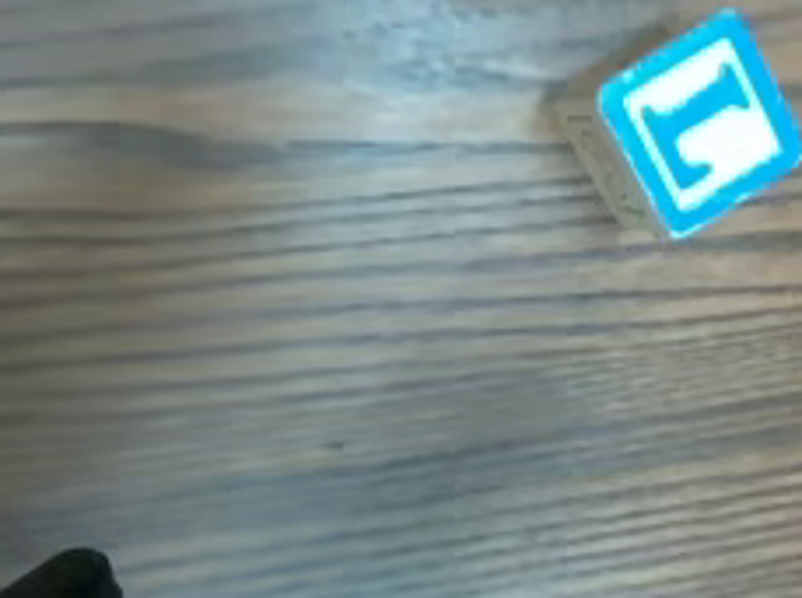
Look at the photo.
how wide would u say the blue block located at <695, 110> is
~3.0 cm.

